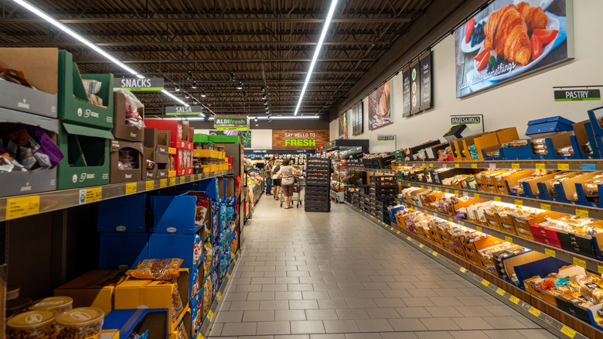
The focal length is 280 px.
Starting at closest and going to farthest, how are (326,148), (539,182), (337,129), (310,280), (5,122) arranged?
(5,122)
(539,182)
(310,280)
(326,148)
(337,129)

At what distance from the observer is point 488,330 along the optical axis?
8.61 ft

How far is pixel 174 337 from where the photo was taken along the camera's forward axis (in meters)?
1.65

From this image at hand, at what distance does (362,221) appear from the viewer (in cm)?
774

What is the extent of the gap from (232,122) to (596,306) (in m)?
12.7

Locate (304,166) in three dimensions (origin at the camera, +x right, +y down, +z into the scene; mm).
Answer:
(190, -244, 19766)

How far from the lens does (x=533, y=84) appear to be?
3.88 metres

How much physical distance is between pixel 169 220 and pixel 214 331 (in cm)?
128

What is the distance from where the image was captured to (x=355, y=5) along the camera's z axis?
737cm

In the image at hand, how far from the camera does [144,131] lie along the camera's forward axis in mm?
1580

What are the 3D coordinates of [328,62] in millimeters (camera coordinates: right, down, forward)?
(1093, -4390, 11562)

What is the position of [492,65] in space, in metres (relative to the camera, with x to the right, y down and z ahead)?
(3.10, -1.69, 4.57)

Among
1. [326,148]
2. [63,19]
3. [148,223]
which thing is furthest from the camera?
[326,148]

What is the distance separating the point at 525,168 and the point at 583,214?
73 cm

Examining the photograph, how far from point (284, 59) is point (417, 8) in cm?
427

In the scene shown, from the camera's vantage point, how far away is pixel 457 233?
13.3 feet

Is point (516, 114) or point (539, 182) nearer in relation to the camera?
point (539, 182)

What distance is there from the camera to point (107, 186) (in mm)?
1174

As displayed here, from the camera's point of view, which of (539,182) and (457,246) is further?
(457,246)

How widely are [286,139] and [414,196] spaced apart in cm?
1645

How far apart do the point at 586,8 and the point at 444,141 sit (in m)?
3.20

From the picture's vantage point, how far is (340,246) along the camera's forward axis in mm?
5379

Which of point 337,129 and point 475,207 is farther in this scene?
point 337,129
